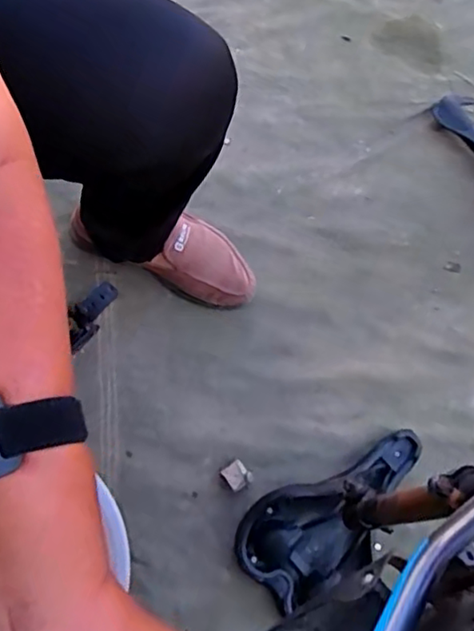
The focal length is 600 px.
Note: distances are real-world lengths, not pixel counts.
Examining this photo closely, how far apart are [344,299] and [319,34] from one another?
0.471 m

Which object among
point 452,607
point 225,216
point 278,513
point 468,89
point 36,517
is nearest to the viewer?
point 36,517

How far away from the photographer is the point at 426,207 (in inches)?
36.54

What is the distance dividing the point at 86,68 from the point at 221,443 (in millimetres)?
505

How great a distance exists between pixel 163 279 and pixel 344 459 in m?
0.318

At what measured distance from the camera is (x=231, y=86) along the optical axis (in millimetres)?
399

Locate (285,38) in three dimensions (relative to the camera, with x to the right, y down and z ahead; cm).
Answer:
(8.3, -47.1, 98.4)

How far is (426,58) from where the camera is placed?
3.333 ft

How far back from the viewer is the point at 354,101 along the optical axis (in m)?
0.964

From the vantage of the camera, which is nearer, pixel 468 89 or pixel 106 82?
pixel 106 82

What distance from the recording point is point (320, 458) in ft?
2.610

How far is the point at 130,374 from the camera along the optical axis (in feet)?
2.573

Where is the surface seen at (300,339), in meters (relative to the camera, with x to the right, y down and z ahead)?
(0.081, 0.027, 0.833)

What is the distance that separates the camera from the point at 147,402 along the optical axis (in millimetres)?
778

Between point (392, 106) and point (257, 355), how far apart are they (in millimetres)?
474

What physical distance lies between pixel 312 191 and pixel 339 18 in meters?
0.349

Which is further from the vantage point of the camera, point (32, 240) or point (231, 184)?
point (231, 184)

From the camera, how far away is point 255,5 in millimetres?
1014

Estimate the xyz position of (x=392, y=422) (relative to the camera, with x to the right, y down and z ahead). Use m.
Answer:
(0.191, 0.128, 0.824)

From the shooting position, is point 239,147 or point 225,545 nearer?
point 225,545

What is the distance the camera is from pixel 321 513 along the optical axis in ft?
2.394

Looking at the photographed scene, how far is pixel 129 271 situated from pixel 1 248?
0.549m

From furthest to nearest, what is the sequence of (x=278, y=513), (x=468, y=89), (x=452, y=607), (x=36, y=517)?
(x=468, y=89) > (x=278, y=513) > (x=452, y=607) > (x=36, y=517)
